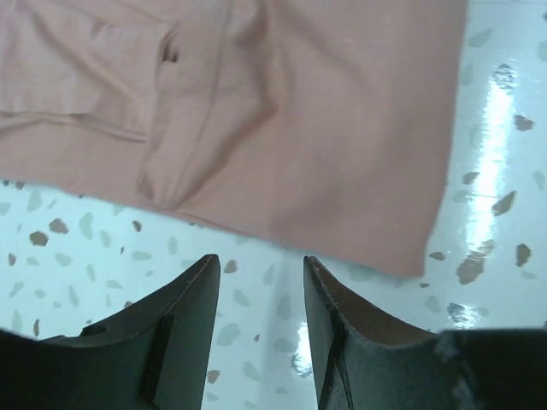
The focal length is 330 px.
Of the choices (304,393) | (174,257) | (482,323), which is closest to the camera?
(482,323)

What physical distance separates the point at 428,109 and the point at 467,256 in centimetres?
9.5

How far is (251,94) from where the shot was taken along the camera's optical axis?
223 mm

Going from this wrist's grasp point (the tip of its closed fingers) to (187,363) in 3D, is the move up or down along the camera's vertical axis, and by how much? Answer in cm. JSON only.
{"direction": "down", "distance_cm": 1.9}

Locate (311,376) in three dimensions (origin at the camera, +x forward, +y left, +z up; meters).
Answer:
(0.219, -0.021, -0.112)

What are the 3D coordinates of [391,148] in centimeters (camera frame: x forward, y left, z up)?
(21.3, -7.2, 3.8)

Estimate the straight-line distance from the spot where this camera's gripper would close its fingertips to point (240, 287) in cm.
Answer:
9.6

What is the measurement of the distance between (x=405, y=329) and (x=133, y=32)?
26.8 centimetres

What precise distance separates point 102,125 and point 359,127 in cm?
19.4

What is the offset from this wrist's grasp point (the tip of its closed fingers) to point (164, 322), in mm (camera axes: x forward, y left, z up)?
(-70, 19, -3)

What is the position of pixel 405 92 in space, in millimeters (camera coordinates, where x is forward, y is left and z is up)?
(211, -81, 73)

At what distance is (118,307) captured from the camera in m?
0.260

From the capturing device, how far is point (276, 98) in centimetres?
23.7

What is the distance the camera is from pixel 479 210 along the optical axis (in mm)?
201

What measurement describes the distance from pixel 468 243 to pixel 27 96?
1.122 ft

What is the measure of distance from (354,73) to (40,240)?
11.41 inches

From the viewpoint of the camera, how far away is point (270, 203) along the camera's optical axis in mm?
233

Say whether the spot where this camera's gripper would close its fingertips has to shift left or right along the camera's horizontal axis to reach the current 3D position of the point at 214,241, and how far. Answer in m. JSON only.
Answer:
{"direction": "left", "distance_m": 0.039}

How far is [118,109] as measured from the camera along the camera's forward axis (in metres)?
0.250

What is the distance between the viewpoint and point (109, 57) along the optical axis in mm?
254

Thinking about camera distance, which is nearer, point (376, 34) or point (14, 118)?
point (376, 34)

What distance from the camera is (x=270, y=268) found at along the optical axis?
232 mm

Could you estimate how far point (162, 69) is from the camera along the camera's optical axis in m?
0.229

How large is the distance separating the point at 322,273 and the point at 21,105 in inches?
11.27

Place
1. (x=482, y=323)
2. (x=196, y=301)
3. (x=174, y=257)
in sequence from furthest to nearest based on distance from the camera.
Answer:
(x=174, y=257), (x=482, y=323), (x=196, y=301)

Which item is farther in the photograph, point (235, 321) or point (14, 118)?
point (14, 118)

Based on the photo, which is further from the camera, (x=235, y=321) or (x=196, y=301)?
(x=235, y=321)
